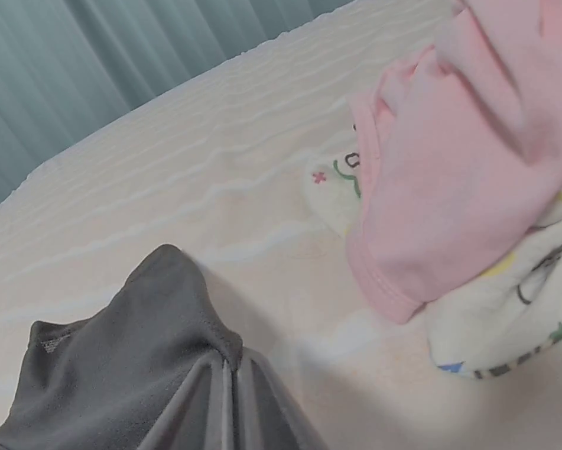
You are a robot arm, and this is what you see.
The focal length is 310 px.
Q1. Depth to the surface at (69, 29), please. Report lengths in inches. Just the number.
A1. 39.5

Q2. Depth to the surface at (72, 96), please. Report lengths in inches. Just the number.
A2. 47.6

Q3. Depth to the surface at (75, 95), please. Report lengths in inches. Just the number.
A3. 47.6

